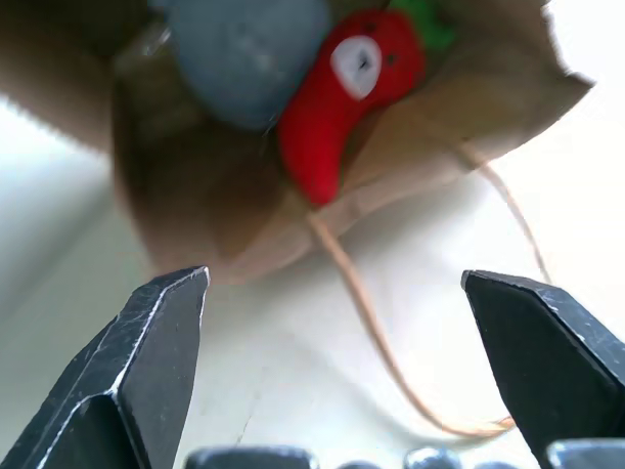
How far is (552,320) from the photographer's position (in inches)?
2.78

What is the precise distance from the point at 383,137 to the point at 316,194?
0.138ft

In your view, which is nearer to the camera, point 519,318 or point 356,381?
point 519,318

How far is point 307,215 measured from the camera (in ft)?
0.576

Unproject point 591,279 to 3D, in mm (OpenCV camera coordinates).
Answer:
(117, 19, 168)

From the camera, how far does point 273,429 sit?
16.2 centimetres

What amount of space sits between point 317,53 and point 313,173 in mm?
55

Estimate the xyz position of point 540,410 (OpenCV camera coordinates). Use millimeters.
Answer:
(43, 33, 75)

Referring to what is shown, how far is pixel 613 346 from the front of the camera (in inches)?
2.52

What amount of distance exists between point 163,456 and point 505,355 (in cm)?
7.1

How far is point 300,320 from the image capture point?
0.181m

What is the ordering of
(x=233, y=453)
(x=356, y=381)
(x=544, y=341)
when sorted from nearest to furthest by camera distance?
(x=233, y=453) → (x=544, y=341) → (x=356, y=381)

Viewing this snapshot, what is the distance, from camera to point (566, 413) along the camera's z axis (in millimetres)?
68

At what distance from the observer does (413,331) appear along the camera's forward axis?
6.66 inches

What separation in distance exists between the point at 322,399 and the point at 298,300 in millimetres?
44

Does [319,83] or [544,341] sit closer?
[544,341]

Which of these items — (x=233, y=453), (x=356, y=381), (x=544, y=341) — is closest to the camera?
(x=233, y=453)

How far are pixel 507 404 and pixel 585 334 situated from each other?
1.10 inches

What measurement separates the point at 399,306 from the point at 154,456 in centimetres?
12.9

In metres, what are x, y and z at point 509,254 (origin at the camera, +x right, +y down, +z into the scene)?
(0.088, 0.009, 0.179)

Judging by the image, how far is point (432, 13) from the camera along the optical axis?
0.657 ft

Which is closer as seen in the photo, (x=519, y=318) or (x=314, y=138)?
(x=519, y=318)

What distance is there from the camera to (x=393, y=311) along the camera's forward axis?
6.90 inches
